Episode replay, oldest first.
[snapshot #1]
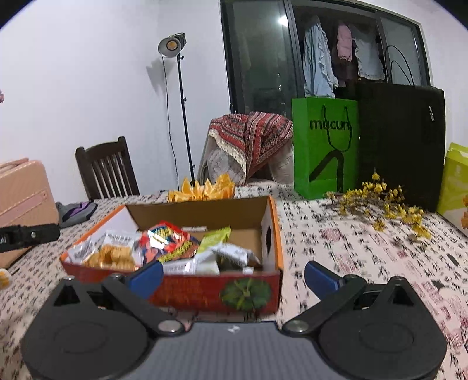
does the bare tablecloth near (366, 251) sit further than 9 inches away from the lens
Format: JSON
{"value": true}
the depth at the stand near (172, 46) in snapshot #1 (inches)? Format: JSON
{"value_in": 51}
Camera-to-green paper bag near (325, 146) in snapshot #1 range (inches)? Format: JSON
{"value_in": 20}
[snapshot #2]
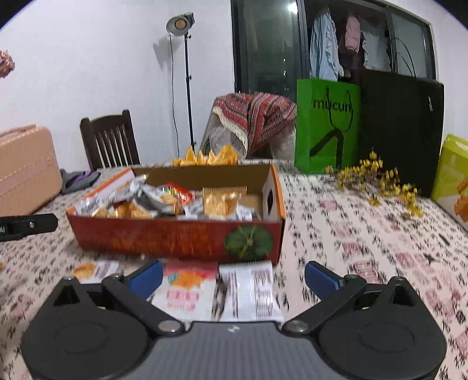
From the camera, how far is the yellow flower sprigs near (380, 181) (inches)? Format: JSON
{"value_in": 17}
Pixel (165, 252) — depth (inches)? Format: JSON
{"value_in": 11}
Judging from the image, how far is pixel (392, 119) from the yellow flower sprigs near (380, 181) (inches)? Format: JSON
{"value_in": 7}
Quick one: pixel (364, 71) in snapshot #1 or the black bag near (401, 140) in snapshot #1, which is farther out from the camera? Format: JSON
{"value": "pixel (364, 71) in snapshot #1"}
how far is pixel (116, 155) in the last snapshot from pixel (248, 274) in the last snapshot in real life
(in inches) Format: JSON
{"value_in": 44}
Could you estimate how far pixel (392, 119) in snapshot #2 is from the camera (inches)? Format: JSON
{"value_in": 17}
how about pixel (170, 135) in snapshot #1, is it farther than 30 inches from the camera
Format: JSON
{"value": true}
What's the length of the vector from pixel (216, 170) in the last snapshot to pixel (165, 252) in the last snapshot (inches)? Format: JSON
{"value_in": 9}
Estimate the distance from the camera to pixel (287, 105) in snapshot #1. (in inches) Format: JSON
{"value_in": 73}
